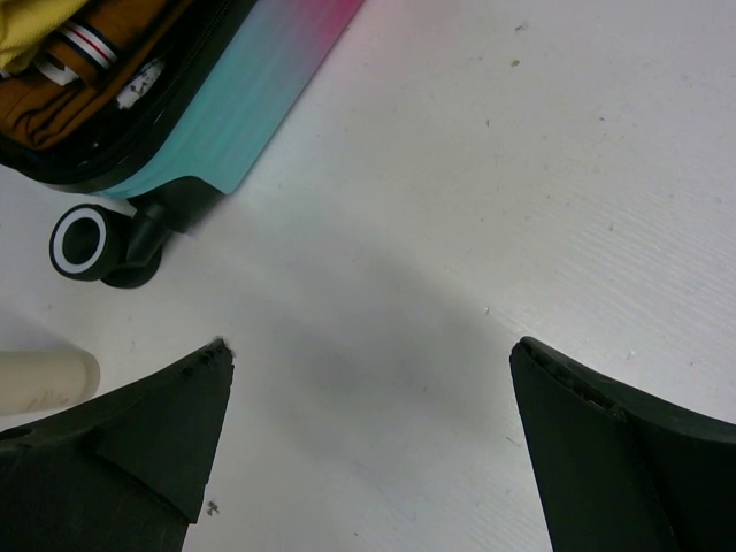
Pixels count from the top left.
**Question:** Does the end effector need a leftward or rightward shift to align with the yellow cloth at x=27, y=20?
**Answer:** Left

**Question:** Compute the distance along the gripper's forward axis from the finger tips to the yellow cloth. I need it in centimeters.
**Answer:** Approx. 17.8 cm

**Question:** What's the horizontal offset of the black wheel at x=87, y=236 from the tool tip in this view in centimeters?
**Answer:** Left by 19.2 cm

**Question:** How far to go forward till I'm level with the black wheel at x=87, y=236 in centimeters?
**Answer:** Approx. 14.6 cm

